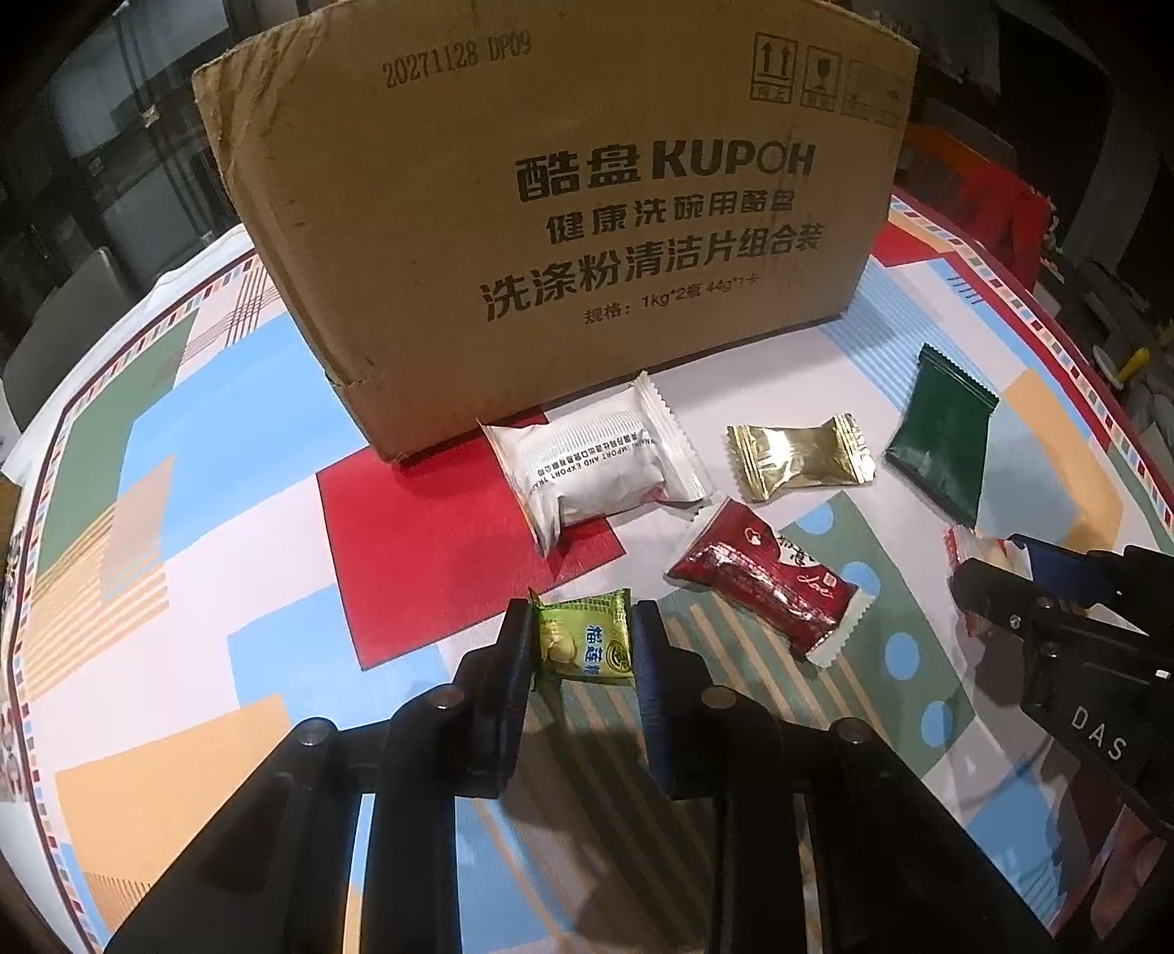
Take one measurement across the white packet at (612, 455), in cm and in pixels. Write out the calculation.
True span ≈ 5.8 cm
Endpoints: (513, 491), (682, 430)
Apparent span = √((682 - 513)² + (491 - 430)²) = 180 px
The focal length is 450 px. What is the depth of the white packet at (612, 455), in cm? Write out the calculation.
Distance from the camera = focal length × true span / apparent span = 450 × 5.8 / 180 = 14.5 cm
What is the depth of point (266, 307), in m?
0.241
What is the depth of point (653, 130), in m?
0.088
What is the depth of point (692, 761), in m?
0.063
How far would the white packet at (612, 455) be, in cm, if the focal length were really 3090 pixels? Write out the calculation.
Distance from the camera = focal length × true span / apparent span = 3090 × 5.8 / 180 = 99.6 cm
